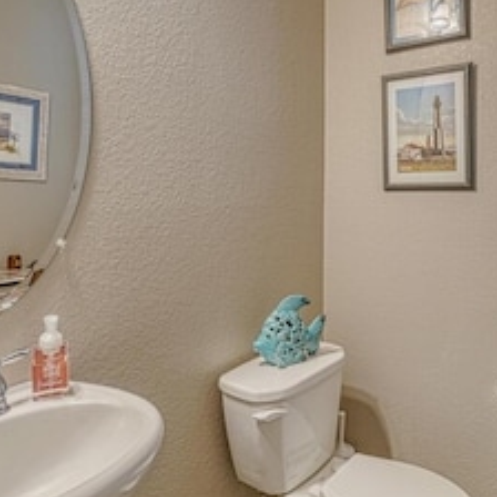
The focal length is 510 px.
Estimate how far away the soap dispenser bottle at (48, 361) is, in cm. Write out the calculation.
Edges: (47, 315), (52, 396)
Actual size ≈ 16.8 cm
Size in pixels = √((52 − 47)² + (396 − 315)²) = 81 px
Distance = focal length × actual size ÷ size in pixels = 510 × 16.8 ÷ 81 = 105.8 cm
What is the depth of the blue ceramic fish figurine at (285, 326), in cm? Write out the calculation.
Edges: (289, 295), (289, 366)
Actual size ≈ 21.9 cm
Size in pixels = 366 − 295 = 71 px
Distance = focal length × actual size ÷ size in pixels = 510 × 21.9 ÷ 71 = 157.3 cm
